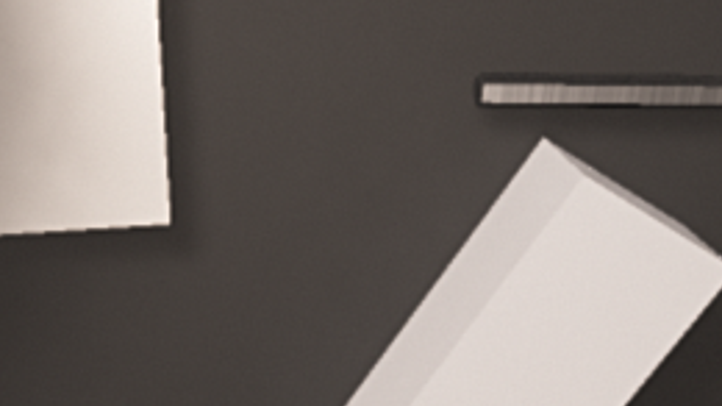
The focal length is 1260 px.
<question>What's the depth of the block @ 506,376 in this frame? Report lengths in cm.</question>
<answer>32.3</answer>
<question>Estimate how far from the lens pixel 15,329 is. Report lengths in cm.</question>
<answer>32.9</answer>
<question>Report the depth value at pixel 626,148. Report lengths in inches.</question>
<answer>13.5</answer>
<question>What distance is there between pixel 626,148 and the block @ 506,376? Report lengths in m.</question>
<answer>0.068</answer>
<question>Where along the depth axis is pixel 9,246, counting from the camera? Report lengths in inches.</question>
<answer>12.6</answer>
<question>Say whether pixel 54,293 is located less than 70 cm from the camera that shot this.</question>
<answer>Yep</answer>
